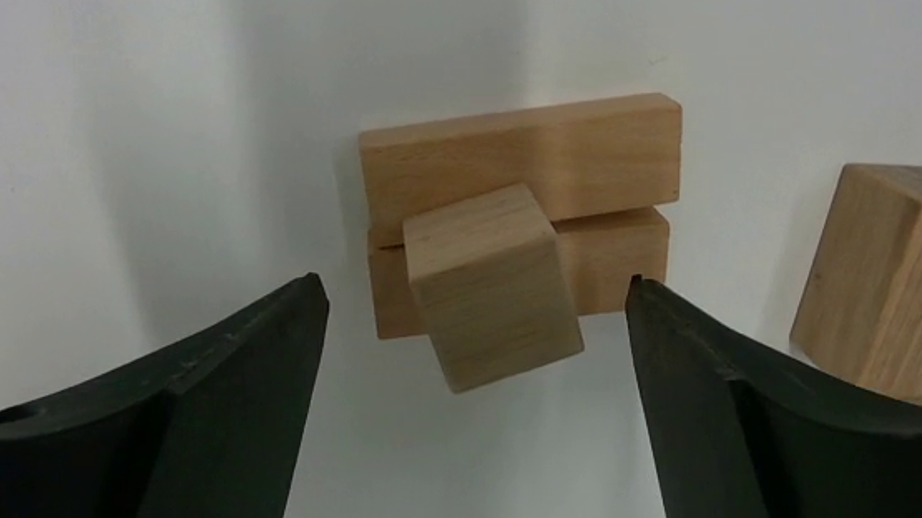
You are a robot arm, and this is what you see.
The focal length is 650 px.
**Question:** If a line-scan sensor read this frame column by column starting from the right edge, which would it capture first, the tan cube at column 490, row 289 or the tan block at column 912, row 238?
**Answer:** the tan block

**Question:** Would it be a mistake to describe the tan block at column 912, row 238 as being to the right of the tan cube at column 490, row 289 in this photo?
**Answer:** no

